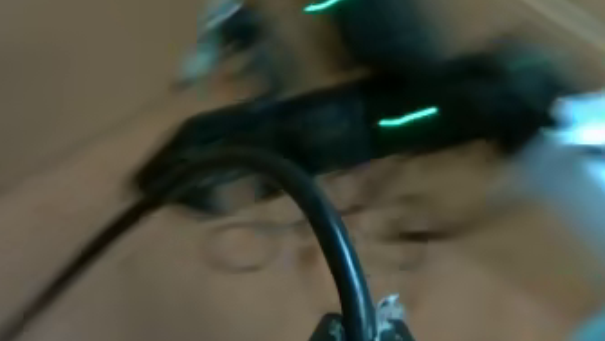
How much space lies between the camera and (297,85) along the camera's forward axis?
1.301ft

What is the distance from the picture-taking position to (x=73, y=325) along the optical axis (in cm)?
67.8

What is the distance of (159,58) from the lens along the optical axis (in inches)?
36.25

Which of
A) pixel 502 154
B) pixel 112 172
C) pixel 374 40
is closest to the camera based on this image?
pixel 502 154

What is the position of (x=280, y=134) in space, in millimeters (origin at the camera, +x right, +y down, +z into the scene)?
(-13, -23, 379)

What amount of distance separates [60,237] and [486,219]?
64.5cm

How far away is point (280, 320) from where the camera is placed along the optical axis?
0.780 m

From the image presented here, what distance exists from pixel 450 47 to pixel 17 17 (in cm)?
46.5

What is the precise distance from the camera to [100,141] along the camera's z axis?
0.898 metres

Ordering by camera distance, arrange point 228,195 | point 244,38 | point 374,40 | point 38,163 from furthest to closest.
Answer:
point 38,163 > point 244,38 > point 228,195 > point 374,40

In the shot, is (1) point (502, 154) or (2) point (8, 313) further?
(2) point (8, 313)

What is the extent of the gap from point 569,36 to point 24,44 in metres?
0.690

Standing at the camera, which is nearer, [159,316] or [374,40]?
[374,40]

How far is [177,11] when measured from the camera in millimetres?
880

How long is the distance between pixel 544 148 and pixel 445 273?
688 millimetres

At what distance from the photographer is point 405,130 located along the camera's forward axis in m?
0.353

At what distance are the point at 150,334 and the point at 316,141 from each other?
1.395 ft

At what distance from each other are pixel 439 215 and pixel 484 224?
0.079 m

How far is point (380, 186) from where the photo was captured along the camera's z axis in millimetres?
1042

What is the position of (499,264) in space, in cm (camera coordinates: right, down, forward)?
(34.6, 16.5, 100.9)

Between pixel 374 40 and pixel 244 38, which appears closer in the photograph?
pixel 374 40

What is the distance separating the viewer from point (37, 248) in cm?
73.3

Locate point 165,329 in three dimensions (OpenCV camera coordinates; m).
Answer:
(-0.156, 0.183, 0.713)
